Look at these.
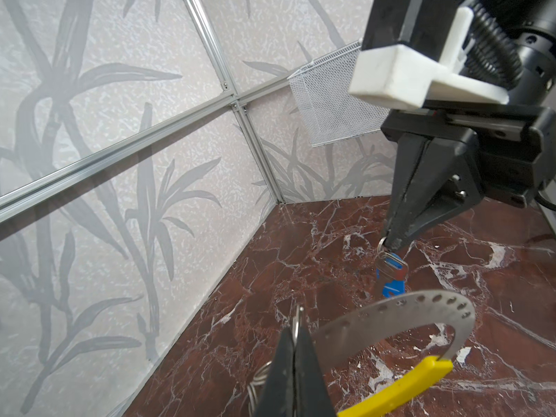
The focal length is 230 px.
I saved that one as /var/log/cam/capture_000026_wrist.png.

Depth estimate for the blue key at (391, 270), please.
17.4 cm.

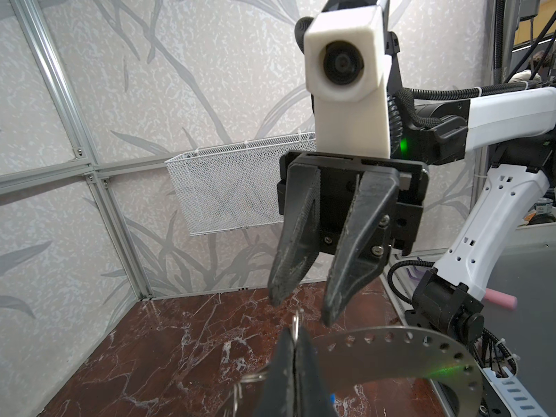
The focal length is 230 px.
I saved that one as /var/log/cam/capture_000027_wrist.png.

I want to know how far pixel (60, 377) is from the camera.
53.3 cm.

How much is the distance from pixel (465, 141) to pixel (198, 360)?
57.3 cm.

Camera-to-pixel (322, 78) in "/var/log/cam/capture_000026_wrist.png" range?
60.8 cm.

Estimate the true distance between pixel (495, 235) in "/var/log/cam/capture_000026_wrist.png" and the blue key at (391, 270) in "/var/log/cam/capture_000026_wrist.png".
41.2 cm.

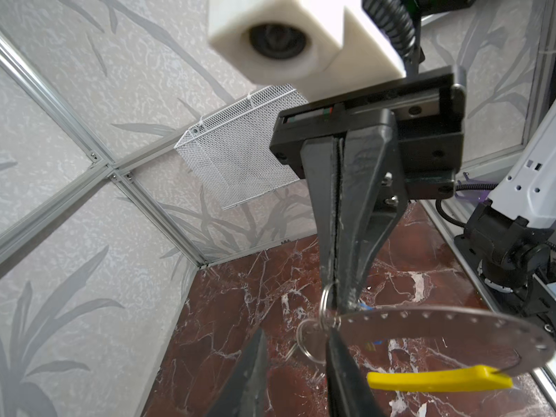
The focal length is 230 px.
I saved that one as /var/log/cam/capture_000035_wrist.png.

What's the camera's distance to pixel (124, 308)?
60.6 cm.

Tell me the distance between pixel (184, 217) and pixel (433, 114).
76.7 cm.

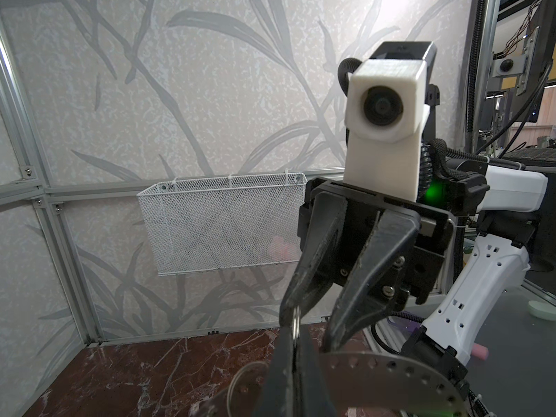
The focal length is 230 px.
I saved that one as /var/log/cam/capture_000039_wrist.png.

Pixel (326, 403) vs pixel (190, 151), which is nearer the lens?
Pixel (326, 403).

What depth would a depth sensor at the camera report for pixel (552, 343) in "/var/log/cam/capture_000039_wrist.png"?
48.1 cm.

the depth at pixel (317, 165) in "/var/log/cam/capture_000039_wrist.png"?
59.2 cm.

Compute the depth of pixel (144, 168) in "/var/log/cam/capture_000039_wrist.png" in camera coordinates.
58.9 cm.

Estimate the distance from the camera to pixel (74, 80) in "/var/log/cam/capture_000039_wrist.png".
53.9 cm.

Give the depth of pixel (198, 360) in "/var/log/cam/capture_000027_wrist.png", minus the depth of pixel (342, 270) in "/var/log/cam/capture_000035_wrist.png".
39.2 cm.

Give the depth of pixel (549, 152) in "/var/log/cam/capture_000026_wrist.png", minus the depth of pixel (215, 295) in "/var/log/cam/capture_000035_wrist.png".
-55.9 cm.

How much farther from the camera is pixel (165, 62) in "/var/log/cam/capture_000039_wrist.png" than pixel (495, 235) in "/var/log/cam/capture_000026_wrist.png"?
11.5 cm.

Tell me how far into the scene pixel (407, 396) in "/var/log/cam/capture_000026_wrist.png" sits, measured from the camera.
13.4 cm.

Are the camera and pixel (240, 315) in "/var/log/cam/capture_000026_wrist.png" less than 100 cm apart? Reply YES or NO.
YES.

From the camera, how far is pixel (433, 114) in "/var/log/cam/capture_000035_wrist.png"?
10.5 cm.

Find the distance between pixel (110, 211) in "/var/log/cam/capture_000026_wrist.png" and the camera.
51.6 cm.

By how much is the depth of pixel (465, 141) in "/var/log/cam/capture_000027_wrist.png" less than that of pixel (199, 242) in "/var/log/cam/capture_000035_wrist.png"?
60.6 cm.

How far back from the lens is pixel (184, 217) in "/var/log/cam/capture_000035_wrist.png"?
77.4 cm.

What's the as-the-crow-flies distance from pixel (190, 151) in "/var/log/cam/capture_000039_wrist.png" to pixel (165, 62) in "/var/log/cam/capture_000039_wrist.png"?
18.2 cm.

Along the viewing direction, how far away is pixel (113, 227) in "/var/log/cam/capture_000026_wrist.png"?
52.0 cm.

